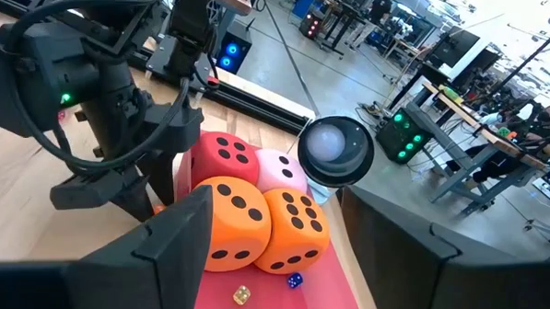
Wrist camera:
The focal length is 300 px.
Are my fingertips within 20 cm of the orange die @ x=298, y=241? No
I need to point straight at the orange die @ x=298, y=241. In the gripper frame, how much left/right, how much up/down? You'd move 4.0 cm to the right and 16.0 cm down.
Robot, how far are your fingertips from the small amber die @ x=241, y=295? About 26.3 cm straight-line.
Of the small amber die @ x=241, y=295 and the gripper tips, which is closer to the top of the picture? The gripper tips are nearer the top of the picture than the small amber die @ x=241, y=295.
